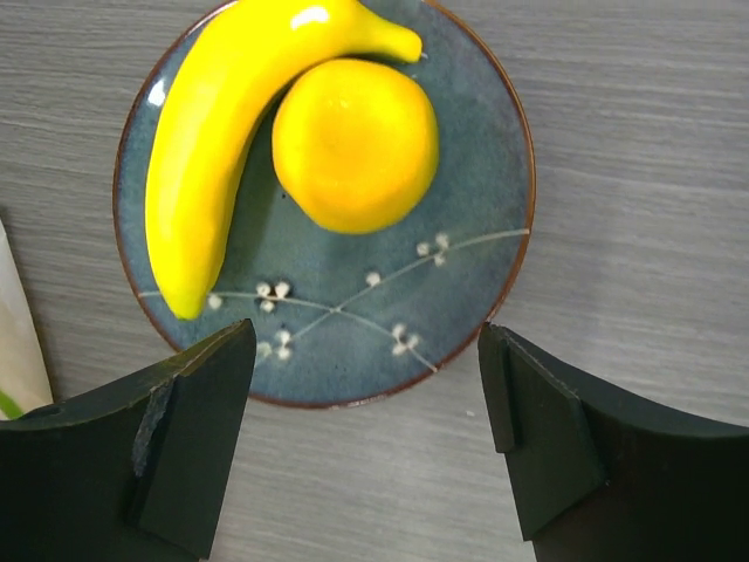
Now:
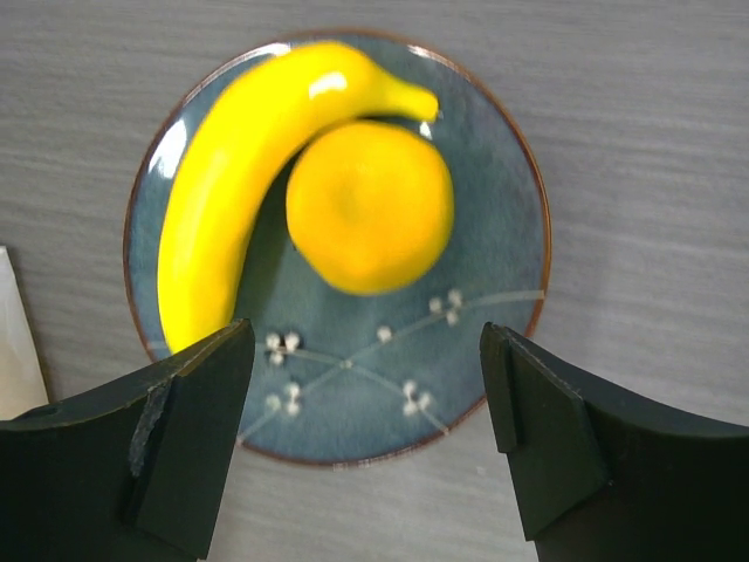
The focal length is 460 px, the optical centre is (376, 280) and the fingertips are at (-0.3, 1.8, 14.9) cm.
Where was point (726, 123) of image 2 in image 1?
[709, 61]
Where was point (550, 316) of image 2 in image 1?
[536, 258]
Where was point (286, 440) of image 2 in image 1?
[276, 384]
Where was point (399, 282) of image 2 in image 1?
[384, 219]
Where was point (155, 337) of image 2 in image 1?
[146, 288]
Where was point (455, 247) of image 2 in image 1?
[441, 189]
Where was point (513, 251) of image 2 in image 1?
[498, 191]
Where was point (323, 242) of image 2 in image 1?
[309, 180]
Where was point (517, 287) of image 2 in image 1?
[503, 227]
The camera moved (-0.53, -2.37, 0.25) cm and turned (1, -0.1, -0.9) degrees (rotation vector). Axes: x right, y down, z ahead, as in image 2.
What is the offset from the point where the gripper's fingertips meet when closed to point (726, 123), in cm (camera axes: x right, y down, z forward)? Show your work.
In image 1: (709, 61)
Lens distortion: small
Without the rotation = (709, 61) rotated by (-1, 0.1, 0.9) degrees = (711, 76)
Disparity in y = 76 - 123 = -47 px
Pixels from centre = 76 - 280 = -204 px
Depth = (focal length · move down - pixels from centre · move ahead) / disparity = (460 · (-2.37) - (-204) · 0.25) / (-47) = (-1090.2 - (-51)) / (-47) = -1039.2 / (-47) = 22.1 cm
Right of the camera ≈ 17.1 cm
Down from the camera ≈ -7.6 cm
From the fingertips = (right, down, depth) - fingertips = (17.1, -7.6, 22.1) - (-0.3, 1.8, 14.9) = (17.4, -9.4, 7.2) cm
Between the fingers? no
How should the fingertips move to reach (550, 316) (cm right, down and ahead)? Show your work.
In image 1: (536, 258)
Lens distortion: small
Without the rotation = (536, 258) rotated by (-1, 0.1, 0.9) degrees = (537, 269)
Disparity in y = 269 - 316 = -47 px
Pixels from centre = 269 - 280 = -11 px
Depth = (focal length · move down - pixels from centre · move ahead) / disparity = (460 · (-2.37) - (-11) · 0.25) / (-47) = (-1090.2 - (-2.75)) / (-47) = -1087.45 / (-47) = 23.1 cm
Right of the camera = (x - centre x) · depth / focal length = (550 - 376) · 23.1 / 460 = 8.7 cm
Down from the camera = (y - centre y) · depth / focal length = (316 - 280) · 23.1 / 460 = 1.8 cm
From the fingertips = (right, down, depth) - fingertips = (8.7, 1.8, 23.1) - (-0.3, 1.8, 14.9) = (9.0, 0.0, 8.2) cm
Between the fingers? no
